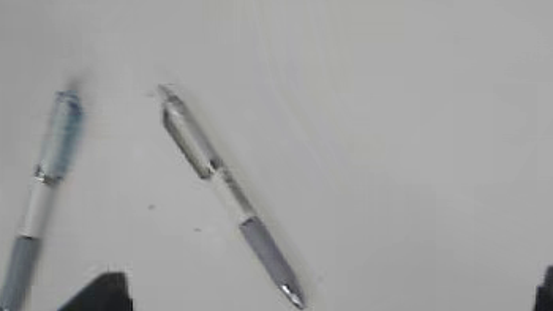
> From the camera's view, would pushing the blue pen at column 37, row 207 on its right side make it slide toward the grey pen at column 228, row 194?
no
> After mirroring the image horizontally, which of the two has the smaller x coordinate, the blue pen at column 37, row 207 or the grey pen at column 228, row 194?
the grey pen
